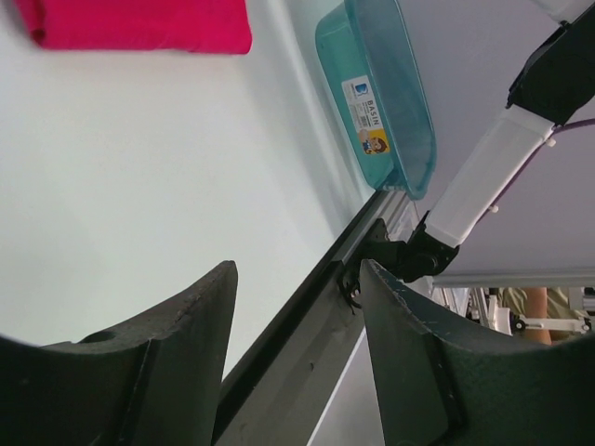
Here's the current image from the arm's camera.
Compare the spot at (528, 74) with the spot at (138, 407): which one is closer to the camera?
The spot at (138, 407)
depth from camera for the spot at (186, 75)
Approx. 34.7cm
Quick one: depth of the spot at (161, 359)?
Approx. 7.0cm
From this vantage point, how far off is the spot at (322, 338)?
Approx. 48.4cm
From where the camera sits, does the spot at (356, 160) lie nearer than the spot at (520, 110)?
No
